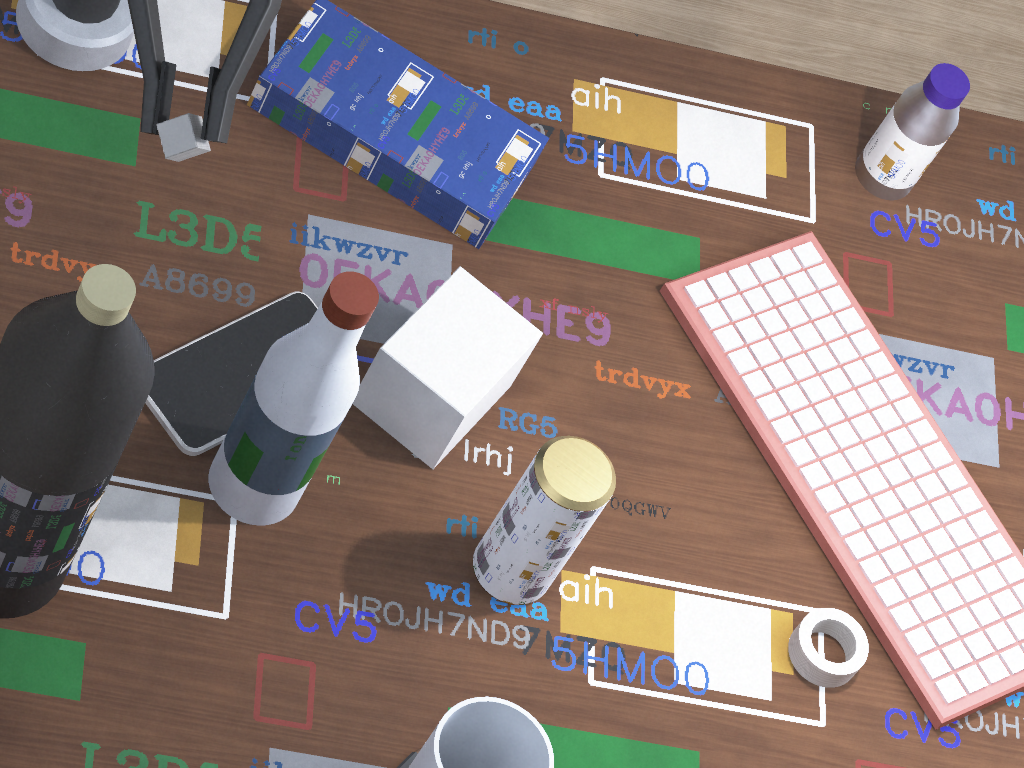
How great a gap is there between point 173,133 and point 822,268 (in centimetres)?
67.0

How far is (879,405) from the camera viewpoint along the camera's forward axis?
2.50 meters

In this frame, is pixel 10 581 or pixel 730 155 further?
pixel 730 155

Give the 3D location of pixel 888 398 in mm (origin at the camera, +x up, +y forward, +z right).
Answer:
(-10, 2509, 258)

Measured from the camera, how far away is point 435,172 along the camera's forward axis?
2.46 meters

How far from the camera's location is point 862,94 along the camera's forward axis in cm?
266.5

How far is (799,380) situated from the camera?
249.4cm

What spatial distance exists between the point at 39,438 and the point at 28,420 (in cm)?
1.4

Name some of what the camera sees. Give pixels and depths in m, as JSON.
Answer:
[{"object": "keyboard", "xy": [865, 470], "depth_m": 2.473}, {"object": "can", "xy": [544, 520], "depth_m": 2.256}]

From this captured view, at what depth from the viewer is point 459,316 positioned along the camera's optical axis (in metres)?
2.36

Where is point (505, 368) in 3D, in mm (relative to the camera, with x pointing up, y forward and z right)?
(10, 2352, -4)

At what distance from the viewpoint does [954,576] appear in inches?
96.33

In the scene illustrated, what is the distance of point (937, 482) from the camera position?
2.48 meters

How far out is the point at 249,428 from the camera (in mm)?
2245

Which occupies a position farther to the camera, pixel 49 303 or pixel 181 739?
pixel 181 739

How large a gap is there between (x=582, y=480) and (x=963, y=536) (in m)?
0.34

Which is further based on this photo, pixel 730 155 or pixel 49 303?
pixel 730 155

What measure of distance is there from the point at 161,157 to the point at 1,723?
439 millimetres
